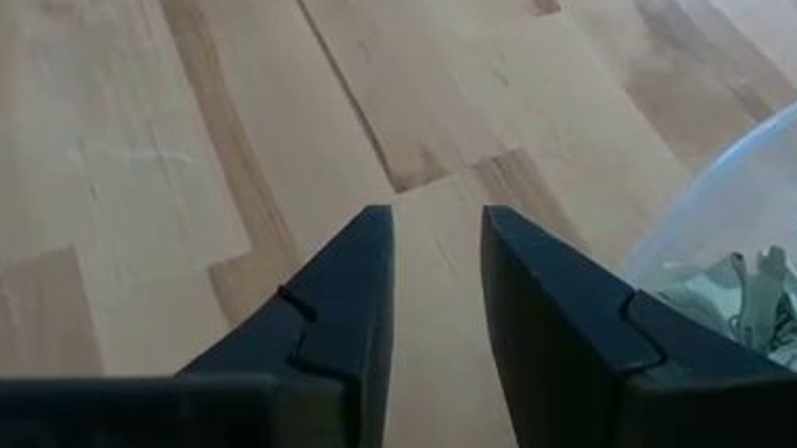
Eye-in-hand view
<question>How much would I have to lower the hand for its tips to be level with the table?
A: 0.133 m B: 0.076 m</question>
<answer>B: 0.076 m</answer>
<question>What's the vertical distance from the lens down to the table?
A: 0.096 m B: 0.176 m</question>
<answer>B: 0.176 m</answer>
